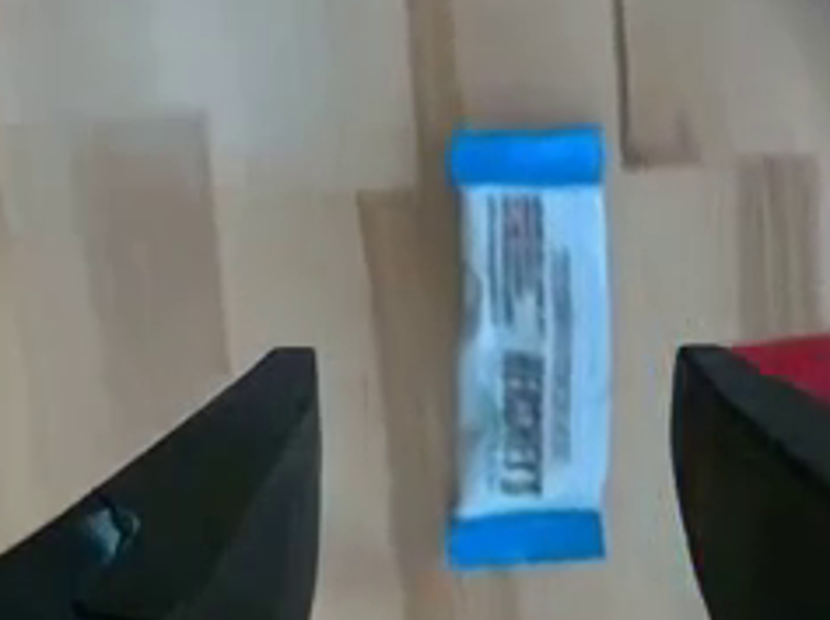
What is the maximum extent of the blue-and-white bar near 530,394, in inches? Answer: 3.7
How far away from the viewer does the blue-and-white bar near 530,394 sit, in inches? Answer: 9.4
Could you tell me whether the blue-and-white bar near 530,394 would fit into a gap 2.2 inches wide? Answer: Yep
